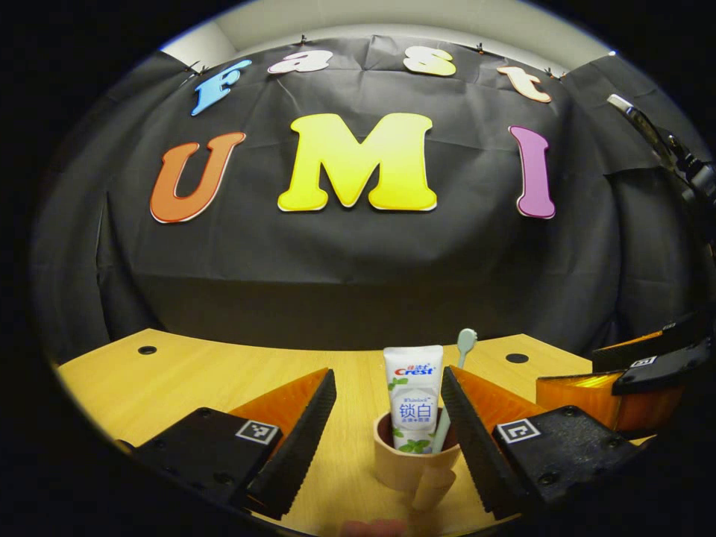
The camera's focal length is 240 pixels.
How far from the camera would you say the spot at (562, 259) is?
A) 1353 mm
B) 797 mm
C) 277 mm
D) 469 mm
D)
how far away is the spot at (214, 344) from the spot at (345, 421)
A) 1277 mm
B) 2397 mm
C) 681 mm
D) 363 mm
D)
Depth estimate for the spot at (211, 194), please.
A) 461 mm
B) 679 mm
A)
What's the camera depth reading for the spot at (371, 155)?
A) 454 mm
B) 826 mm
A)
